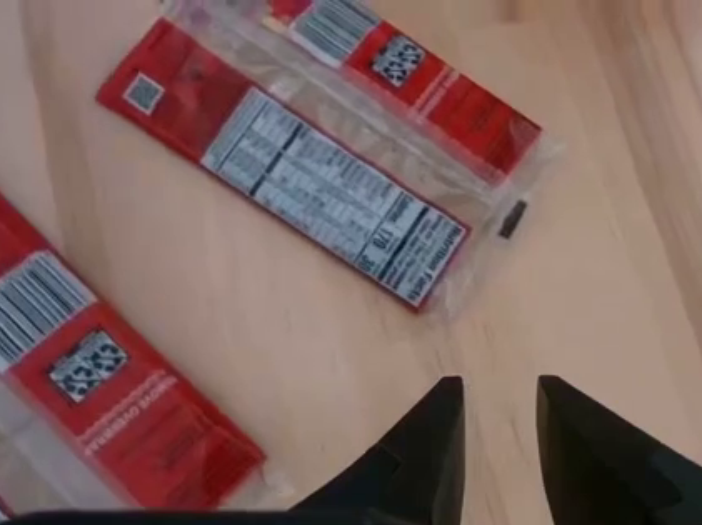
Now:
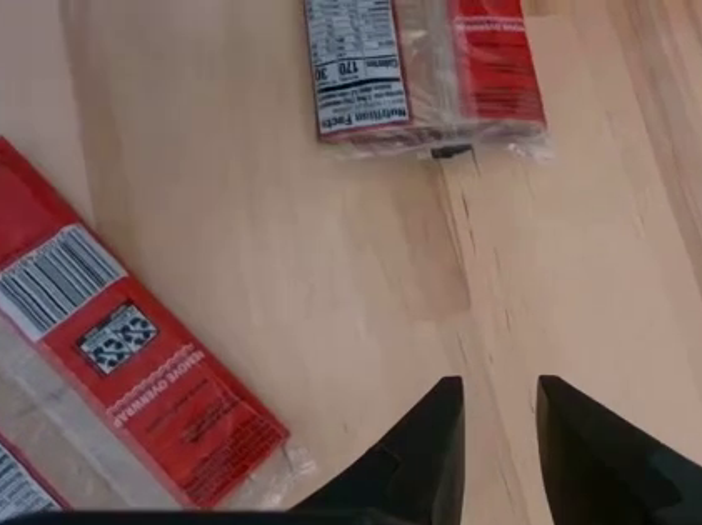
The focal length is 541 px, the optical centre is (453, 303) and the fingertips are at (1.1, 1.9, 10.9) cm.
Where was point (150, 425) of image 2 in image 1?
[122, 453]
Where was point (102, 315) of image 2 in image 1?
[71, 343]
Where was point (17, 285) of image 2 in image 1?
out of view
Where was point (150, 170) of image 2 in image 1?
[120, 195]
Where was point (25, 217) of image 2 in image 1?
out of view
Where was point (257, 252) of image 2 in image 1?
[230, 276]
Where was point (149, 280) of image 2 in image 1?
[120, 306]
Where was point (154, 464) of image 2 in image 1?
[126, 492]
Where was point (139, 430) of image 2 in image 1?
[110, 459]
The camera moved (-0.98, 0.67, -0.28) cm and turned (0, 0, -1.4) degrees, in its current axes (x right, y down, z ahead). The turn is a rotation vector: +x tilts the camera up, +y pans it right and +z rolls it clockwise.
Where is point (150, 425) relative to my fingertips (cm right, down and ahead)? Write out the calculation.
Match in image 1: (122, 453)
Lens distortion: small
Without the rotation = (122, 453) rotated by (0, 0, 1.4) degrees = (118, 445)
Parallax in x = 118 - 150 = -32 px
Pixels from centre = 118 - 453 = -335 px
Depth = (focal length · move right - pixels from centre · move ahead) / parallax = (541 · (-0.98) - (-335) · (-0.28)) / (-32) = (-530.18 - 93.8) / (-32) = -623.98 / (-32) = 19.5 cm
Right of the camera = (x - centre x) · depth / focal length = (150 - 453) · 19.5 / 541 = -10.9 cm
Down from the camera = (y - centre y) · depth / focal length = (425 - 303) · 19.5 / 541 = 4.4 cm
Offset = (right, down, depth) - fingertips = (-10.9, 4.4, 19.5) - (1.1, 1.9, 10.9) = (-12.0, 2.5, 8.6) cm
Would the fingertips close on that exact spot? no
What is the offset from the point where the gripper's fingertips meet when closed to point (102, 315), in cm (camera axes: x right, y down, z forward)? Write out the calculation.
Match in image 1: (71, 343)
Lens distortion: small
Without the rotation = (71, 343) rotated by (0, 0, 1.4) degrees = (70, 334)
Parallax in x = 70 - 102 = -32 px
Pixels from centre = 70 - 453 = -383 px
Depth = (focal length · move right - pixels from centre · move ahead) / parallax = (541 · (-0.98) - (-383) · (-0.28)) / (-32) = (-530.18 - 107.24) / (-32) = -637.42 / (-32) = 19.9 cm
Right of the camera = (x - centre x) · depth / focal length = (102 - 453) · 19.9 / 541 = -12.9 cm
Down from the camera = (y - centre y) · depth / focal length = (315 - 303) · 19.9 / 541 = 0.4 cm
Offset = (right, down, depth) - fingertips = (-12.9, 0.4, 19.9) - (1.1, 1.9, 10.9) = (-14.0, -1.5, 9.0) cm
Would the fingertips close on that exact spot? no
